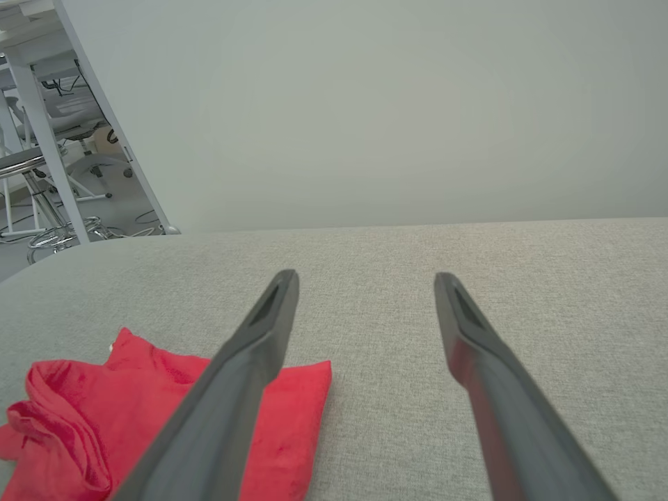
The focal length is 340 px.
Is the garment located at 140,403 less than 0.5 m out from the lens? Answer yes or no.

yes

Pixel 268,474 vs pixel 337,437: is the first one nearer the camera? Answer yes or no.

yes

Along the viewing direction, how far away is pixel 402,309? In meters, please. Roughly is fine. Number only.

0.29

